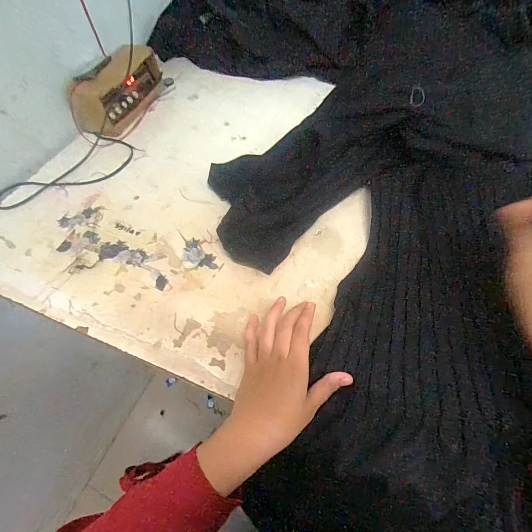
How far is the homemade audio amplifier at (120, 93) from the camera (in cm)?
58.9
